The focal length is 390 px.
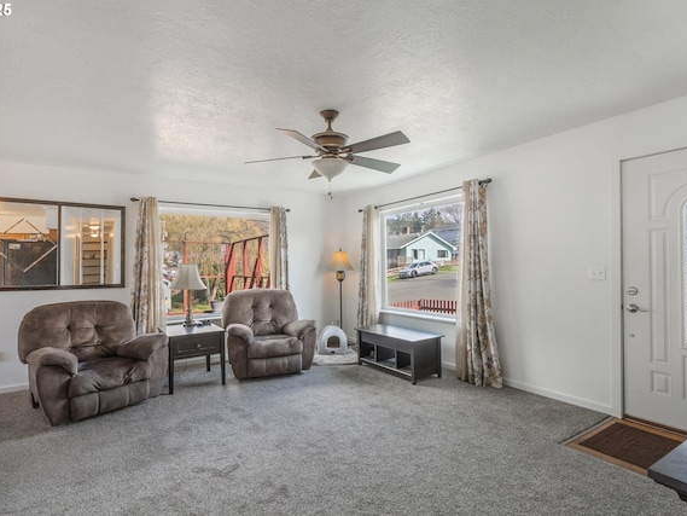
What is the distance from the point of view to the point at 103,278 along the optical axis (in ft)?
15.3

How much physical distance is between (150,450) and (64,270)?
274 centimetres

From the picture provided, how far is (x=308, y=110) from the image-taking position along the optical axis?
294 centimetres

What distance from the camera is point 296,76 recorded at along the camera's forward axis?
8.00 ft

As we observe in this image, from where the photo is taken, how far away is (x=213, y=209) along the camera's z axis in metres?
5.39

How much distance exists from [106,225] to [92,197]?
353 millimetres

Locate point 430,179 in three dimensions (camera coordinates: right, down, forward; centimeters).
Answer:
(110, -99, 496)

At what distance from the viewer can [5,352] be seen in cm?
416

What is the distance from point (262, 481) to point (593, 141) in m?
3.62

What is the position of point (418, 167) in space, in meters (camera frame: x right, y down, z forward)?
(0.89, -1.08, 4.68)

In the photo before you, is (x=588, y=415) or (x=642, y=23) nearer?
(x=642, y=23)

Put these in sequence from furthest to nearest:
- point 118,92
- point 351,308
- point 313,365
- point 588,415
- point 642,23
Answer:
point 351,308, point 313,365, point 588,415, point 118,92, point 642,23

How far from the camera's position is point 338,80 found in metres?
2.49

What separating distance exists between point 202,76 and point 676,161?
3.38 metres

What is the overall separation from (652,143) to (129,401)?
4.80 meters

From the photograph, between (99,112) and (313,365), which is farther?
(313,365)

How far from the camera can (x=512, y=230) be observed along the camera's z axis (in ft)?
13.2

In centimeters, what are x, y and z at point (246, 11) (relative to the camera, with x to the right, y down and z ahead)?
(-45, -114, 183)

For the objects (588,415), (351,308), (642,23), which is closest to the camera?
(642,23)

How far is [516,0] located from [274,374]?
395 cm

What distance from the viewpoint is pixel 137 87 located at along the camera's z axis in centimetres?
256

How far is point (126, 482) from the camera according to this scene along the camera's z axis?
2342mm
